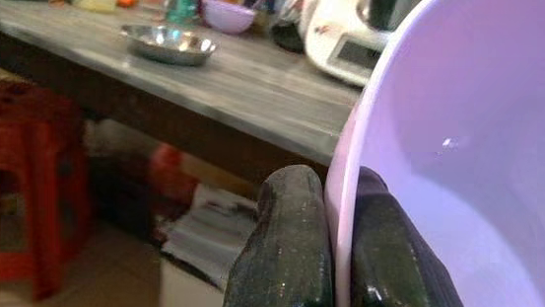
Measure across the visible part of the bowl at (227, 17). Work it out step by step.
Physical span ≈ 12.1 cm
Opposite edges: (203, 12), (251, 23)
Span in the image = √((251 − 203)² + (23 − 12)²) = 49 px
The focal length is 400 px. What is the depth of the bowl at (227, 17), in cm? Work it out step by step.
Depth = focal length × physical span / span in the image = 400 × 12.1 / 49 = 98.8 cm
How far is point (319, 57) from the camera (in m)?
0.831
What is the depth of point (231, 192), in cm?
107.4
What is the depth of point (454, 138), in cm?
12.9
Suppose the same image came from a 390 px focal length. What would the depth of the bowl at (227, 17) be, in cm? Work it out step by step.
Depth = focal length × physical span / span in the image = 390 × 12.1 / 49 = 96.3 cm
